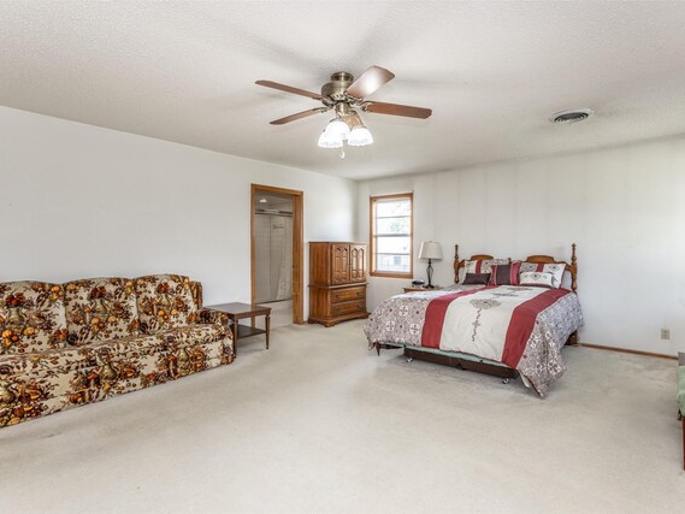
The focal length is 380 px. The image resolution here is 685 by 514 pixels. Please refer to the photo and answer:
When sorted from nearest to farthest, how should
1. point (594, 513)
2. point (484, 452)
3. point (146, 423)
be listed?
point (594, 513)
point (484, 452)
point (146, 423)

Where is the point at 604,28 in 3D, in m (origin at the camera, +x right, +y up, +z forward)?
(1.47, 1.28, 2.12)

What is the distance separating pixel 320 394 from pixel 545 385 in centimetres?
189

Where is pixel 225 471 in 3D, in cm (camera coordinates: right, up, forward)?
(-66, -121, 217)

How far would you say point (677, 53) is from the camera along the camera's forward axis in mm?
2375

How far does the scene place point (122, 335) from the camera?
3768 millimetres

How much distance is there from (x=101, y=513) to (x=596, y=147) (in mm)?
5728

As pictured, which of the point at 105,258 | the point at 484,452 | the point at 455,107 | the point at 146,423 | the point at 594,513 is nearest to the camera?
the point at 594,513

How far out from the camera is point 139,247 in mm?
4280

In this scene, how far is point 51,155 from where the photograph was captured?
12.0 ft

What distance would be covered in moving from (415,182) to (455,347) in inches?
140

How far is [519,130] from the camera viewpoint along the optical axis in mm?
4016

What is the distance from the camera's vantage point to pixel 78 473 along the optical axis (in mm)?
2172

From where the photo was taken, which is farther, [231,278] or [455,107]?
[231,278]

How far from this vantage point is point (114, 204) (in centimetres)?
409

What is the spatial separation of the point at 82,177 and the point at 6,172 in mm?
576

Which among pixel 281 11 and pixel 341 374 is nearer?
pixel 281 11

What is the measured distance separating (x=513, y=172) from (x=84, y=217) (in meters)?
5.33

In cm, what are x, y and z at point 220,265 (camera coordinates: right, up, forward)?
(-160, -11, 505)

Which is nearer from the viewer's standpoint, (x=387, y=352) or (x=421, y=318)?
(x=421, y=318)

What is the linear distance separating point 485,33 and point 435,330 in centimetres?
257

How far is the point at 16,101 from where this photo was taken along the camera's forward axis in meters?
3.28

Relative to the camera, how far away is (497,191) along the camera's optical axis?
558 cm
